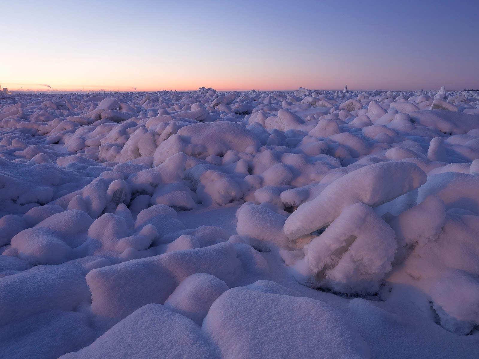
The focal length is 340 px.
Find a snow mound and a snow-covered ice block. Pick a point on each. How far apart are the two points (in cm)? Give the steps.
Snow mound: at (353, 193), depth ≈ 265.7 cm
Snow-covered ice block: at (155, 278), depth ≈ 238.6 cm
Difference in the image plane ≈ 159.2 cm
Depth difference = 265.7 − 238.6 = 27.1 cm
Straight-line distance = √(difference in the image plane² + depth difference²) = √(159.2² + 27.1²) = 161.5 cm
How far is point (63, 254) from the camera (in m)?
2.952
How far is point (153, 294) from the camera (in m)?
2.338
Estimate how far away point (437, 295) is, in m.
2.354
